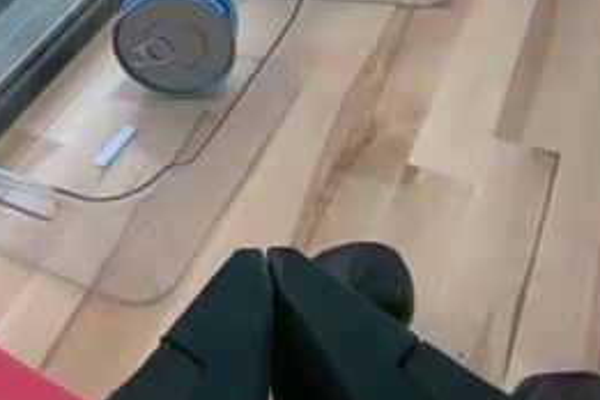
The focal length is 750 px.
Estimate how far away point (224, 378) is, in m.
0.067
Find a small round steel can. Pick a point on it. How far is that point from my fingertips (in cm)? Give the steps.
Where the fingertips would meet: at (268, 275), depth ~ 11.0 cm
Small round steel can: at (175, 33), depth ~ 50.8 cm
Forward = object depth - fingertip depth = 50.8 - 11.0 = 39.8 cm
Right of the fingertips ~ -2.6 cm
Down from the fingertips ~ -9.5 cm
Distance = sqrt(forward**2 + right**2 + down**2) = sqrt(39.8**2 + (-2.6)**2 + (-9.5)**2) = 41.0 cm
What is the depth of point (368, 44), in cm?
57.2
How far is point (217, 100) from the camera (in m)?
0.544
